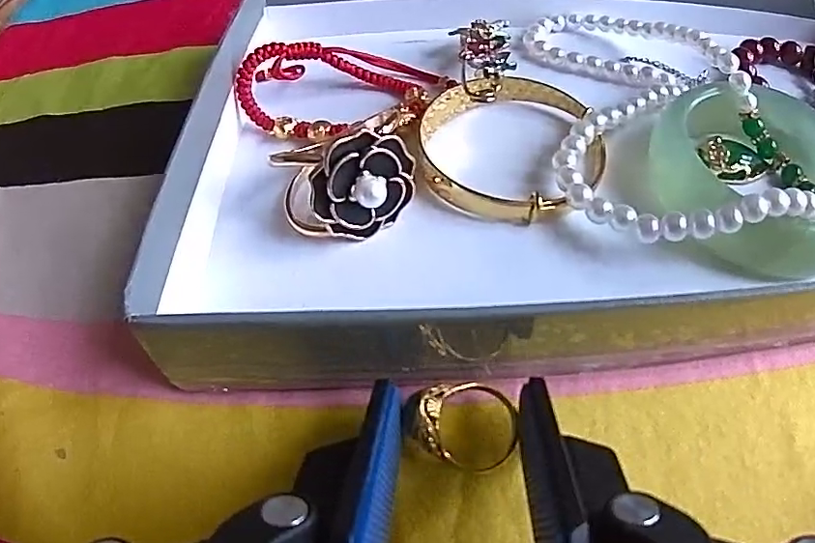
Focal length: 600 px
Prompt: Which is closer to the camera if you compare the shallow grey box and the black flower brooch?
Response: Looks like the shallow grey box.

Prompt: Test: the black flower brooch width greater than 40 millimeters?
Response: No

